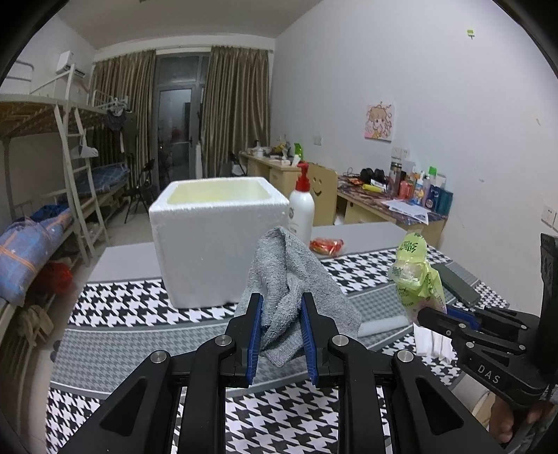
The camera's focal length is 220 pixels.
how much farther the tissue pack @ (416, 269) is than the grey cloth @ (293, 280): 0.023 meters
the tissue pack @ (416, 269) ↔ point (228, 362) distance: 0.155 meters
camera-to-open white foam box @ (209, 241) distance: 0.257 meters
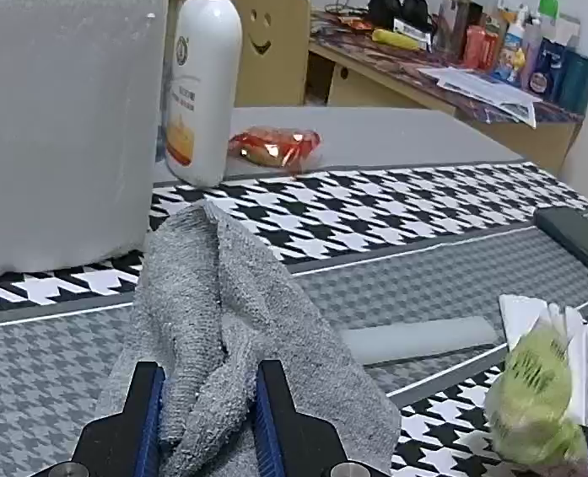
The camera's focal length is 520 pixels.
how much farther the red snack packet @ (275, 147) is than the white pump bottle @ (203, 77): 0.095 meters
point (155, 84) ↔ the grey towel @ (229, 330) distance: 0.161 meters
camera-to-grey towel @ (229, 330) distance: 0.125 meters
